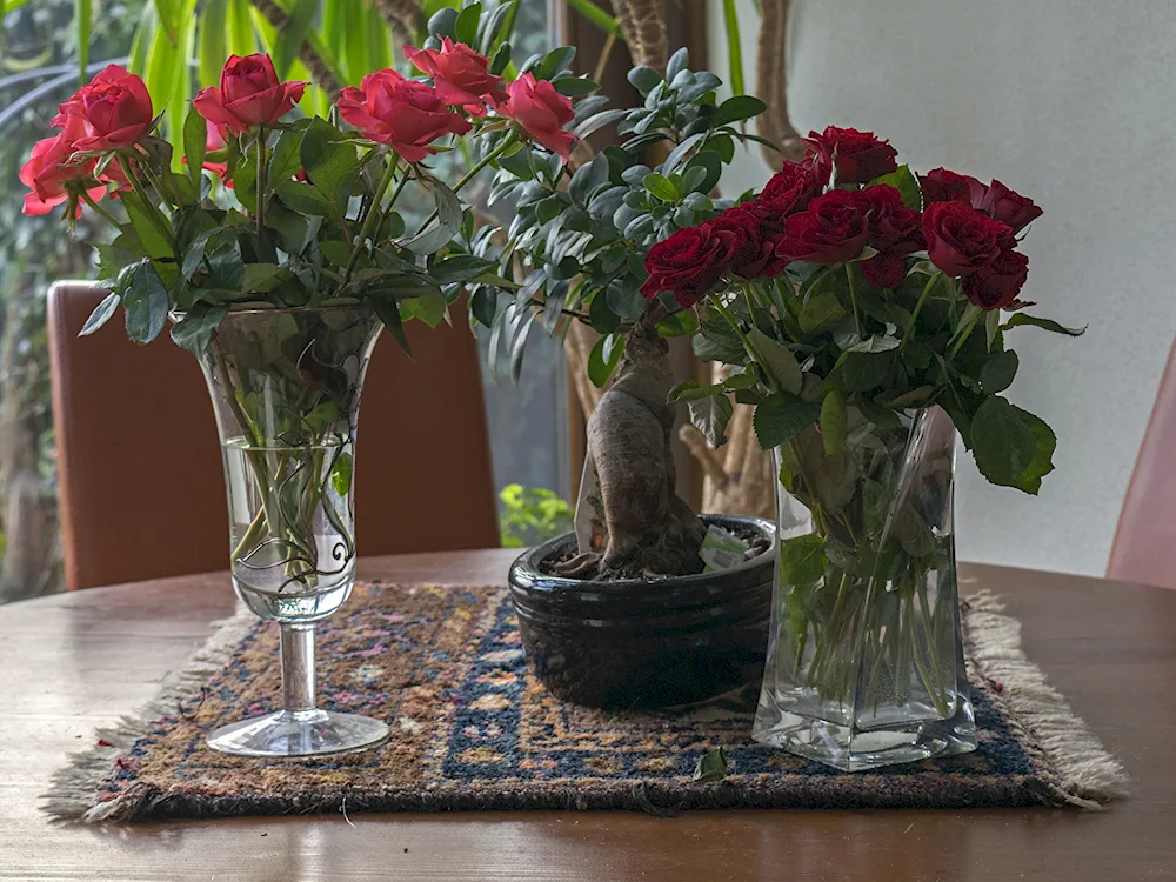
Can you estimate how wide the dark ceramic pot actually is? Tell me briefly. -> I'd estimate 0.16 meters.
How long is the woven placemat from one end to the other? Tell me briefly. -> I make the woven placemat about 0.65 meters.
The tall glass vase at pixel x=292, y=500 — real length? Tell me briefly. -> Around 0.28 meters, longest side.
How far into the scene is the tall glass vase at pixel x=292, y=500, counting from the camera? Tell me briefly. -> 1.26 meters.
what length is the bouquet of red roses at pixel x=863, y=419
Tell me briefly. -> close to 0.38 meters
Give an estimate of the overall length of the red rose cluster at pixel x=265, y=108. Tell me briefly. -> 0.32 meters, roughly.
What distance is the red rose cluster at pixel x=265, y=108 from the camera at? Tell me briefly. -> Close to 1.19 meters.
